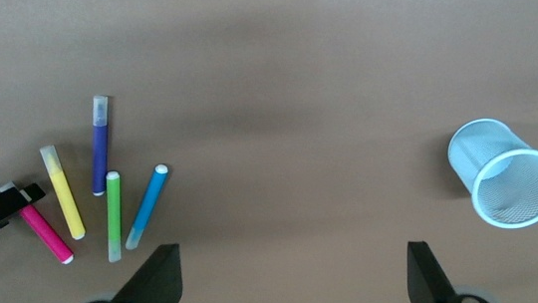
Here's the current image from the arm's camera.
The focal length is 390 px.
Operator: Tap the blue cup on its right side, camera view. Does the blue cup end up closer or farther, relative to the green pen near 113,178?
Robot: closer
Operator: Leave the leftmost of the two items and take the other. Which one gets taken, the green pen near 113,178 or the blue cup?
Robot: the blue cup
